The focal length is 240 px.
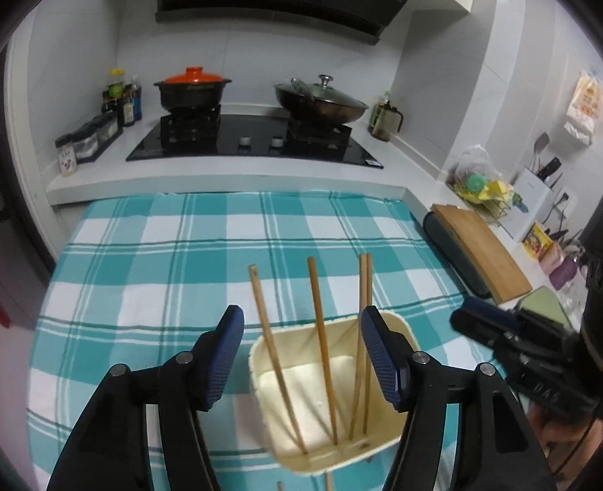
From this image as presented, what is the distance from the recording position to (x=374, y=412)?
21.0cm

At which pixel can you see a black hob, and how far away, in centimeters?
[256,143], 55.3 centimeters

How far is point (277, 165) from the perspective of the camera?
19.39 inches

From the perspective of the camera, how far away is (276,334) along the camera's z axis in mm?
171

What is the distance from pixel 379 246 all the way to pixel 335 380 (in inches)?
10.61

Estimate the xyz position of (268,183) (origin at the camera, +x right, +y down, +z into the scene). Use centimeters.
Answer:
(-6.6, -12.5, 47.1)

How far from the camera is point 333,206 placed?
499mm

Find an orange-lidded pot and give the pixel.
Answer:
[194, 92]

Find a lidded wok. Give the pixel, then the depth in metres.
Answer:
[322,104], 0.511 metres

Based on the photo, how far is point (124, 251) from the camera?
309mm

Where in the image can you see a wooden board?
[482,252]

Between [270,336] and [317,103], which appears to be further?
[317,103]

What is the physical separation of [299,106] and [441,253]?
49.2cm

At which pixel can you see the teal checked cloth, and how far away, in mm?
[155, 271], 301 mm

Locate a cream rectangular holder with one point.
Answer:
(398, 328)

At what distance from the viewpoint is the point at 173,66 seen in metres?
0.568

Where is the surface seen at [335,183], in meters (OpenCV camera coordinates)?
(0.075, -0.135, 0.508)

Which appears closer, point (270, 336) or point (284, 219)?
point (270, 336)

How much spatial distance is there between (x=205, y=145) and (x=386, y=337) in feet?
1.864

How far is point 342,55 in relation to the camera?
26.95 inches

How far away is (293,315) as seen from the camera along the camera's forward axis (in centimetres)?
30.4

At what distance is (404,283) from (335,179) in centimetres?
26.2

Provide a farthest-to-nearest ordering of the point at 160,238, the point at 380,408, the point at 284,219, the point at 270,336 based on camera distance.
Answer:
the point at 284,219, the point at 160,238, the point at 380,408, the point at 270,336
